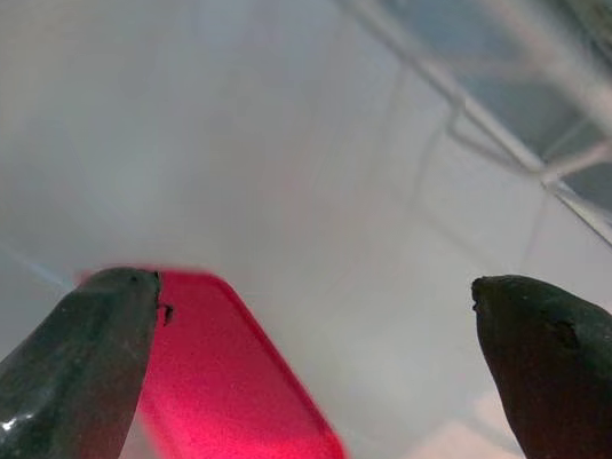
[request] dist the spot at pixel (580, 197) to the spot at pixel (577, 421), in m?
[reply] about 0.187 m
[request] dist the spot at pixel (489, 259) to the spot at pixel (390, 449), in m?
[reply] about 0.122 m
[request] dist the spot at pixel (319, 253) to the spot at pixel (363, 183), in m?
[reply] about 0.038 m
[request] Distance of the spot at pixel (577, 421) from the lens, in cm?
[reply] about 6.8 cm
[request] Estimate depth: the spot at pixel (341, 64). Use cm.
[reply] about 19.2 cm
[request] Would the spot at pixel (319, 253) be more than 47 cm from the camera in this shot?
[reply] no
